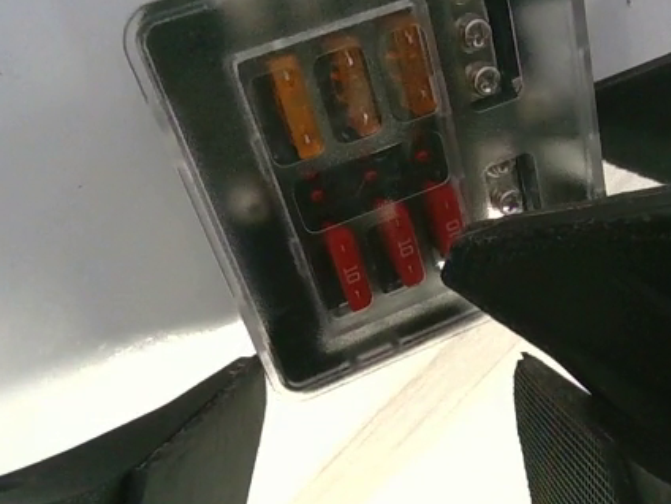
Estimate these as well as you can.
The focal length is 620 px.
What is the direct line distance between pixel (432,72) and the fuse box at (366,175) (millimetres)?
23 millimetres
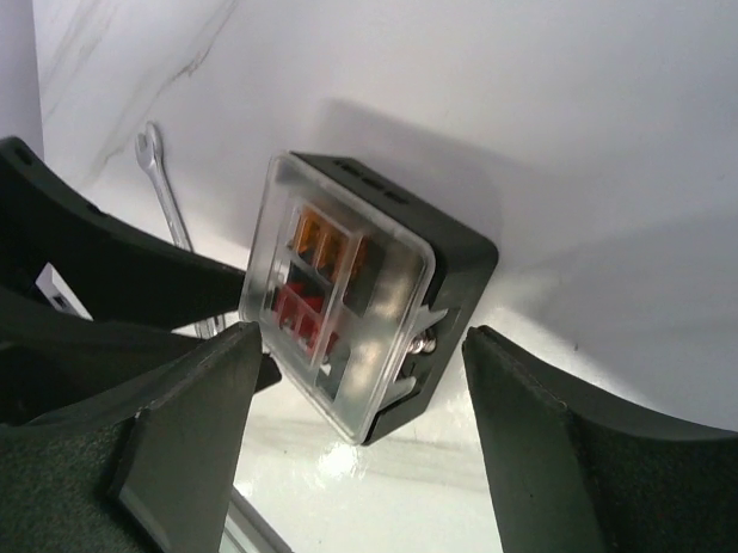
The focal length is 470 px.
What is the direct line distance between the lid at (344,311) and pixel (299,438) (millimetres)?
130 millimetres
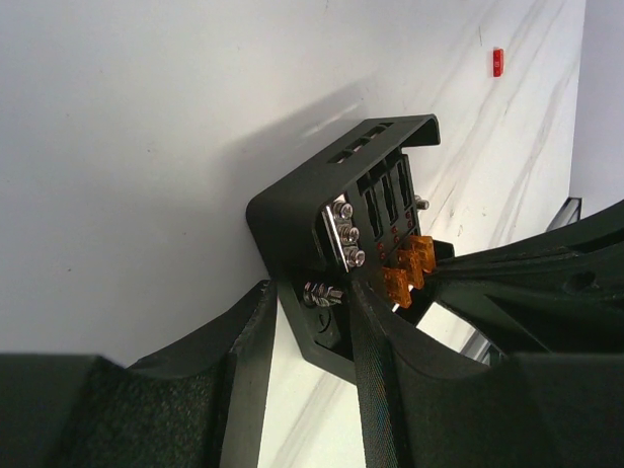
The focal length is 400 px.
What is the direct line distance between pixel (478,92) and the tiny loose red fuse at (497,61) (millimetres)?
36 millimetres
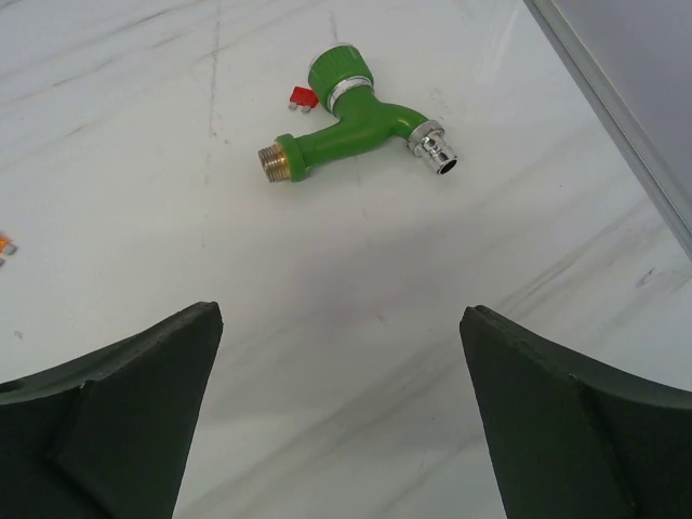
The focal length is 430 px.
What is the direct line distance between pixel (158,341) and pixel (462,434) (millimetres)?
142 millimetres
